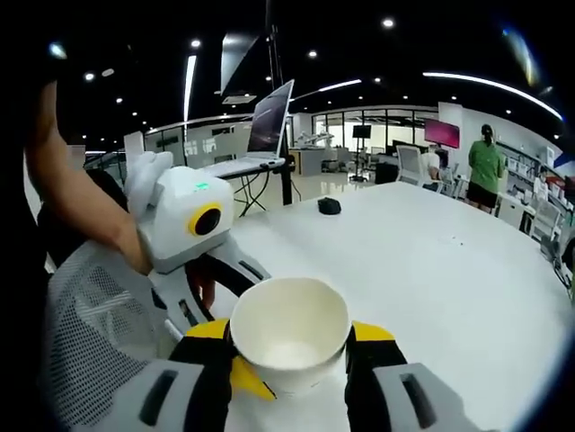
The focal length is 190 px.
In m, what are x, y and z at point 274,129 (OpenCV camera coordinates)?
(-0.041, -0.302, 0.494)

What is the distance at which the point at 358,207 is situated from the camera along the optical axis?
0.590m

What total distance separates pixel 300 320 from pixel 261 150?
0.572 m

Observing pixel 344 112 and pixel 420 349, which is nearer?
pixel 420 349

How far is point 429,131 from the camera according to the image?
1880 millimetres

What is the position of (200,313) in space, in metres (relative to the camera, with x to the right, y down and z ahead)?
(-0.064, 0.060, 0.120)

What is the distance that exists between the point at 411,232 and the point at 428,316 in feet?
0.919

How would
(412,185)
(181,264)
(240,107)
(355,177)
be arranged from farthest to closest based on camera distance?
(240,107) > (355,177) > (412,185) > (181,264)

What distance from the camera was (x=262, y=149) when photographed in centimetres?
57.2

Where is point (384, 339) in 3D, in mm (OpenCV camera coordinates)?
(47, 53, 74)

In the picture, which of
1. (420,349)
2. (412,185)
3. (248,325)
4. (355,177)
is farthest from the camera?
(355,177)

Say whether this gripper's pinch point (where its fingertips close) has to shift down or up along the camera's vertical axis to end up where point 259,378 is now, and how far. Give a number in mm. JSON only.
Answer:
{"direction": "down", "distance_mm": 25}

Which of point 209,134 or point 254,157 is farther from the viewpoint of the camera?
point 209,134

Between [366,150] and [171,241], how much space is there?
5457 mm

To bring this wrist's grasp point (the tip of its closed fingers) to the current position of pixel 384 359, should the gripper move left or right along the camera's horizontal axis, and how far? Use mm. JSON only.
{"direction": "right", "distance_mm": 28}

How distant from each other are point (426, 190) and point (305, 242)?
0.905m

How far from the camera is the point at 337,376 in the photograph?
0.150 meters

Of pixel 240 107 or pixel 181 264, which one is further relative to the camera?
pixel 240 107

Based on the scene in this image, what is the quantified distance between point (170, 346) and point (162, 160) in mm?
221

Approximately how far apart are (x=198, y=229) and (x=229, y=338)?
74mm

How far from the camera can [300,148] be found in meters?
4.862

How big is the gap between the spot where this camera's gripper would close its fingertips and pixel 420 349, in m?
0.174

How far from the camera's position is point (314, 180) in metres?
4.468

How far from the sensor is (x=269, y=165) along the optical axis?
0.470m

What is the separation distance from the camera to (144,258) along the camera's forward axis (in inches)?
4.75

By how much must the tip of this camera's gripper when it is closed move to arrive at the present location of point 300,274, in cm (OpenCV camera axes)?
(0.9, 1.5, 18.3)

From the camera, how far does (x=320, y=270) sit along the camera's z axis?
0.317 meters
